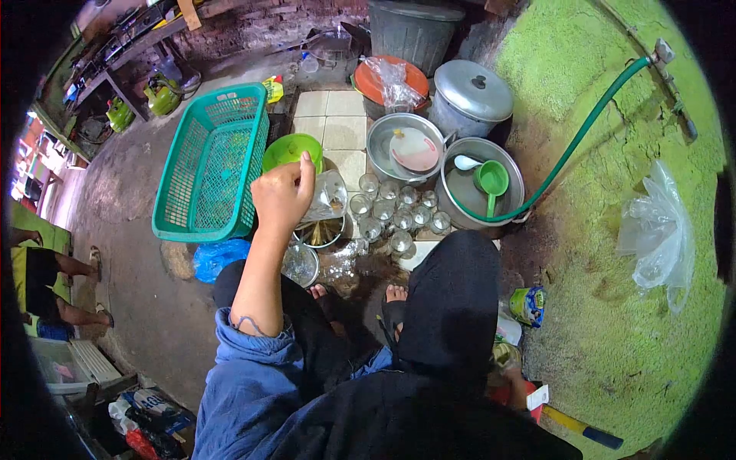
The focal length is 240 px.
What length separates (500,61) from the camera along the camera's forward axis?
775mm

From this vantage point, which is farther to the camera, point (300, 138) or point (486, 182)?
point (486, 182)

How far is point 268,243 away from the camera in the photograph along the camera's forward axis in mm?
306

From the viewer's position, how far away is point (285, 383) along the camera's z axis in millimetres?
262

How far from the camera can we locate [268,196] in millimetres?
289

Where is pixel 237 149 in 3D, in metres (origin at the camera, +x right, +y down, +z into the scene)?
(-0.585, -0.326, 0.863)

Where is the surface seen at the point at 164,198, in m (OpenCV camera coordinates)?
(-0.785, -0.099, 0.626)

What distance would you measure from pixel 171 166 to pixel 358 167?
802 millimetres

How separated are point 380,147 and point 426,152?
178 millimetres

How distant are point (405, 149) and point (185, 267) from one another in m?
1.05

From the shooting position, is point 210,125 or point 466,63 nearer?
point 466,63

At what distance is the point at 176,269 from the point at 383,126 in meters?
1.07

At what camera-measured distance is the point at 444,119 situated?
0.84m

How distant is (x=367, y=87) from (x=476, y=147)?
490 mm

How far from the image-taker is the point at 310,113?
3.361 feet

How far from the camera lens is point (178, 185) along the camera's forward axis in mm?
708

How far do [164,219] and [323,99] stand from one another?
92.3cm

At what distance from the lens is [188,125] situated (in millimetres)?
701

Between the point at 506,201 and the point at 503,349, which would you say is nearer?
the point at 503,349

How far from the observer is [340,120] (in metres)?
1.04

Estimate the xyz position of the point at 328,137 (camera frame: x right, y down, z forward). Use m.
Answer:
(-0.202, -0.395, 1.008)

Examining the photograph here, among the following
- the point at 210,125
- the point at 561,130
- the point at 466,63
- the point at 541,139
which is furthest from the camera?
the point at 210,125

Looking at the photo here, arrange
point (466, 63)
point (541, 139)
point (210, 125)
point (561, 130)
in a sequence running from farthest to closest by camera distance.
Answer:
point (210, 125) → point (466, 63) → point (541, 139) → point (561, 130)
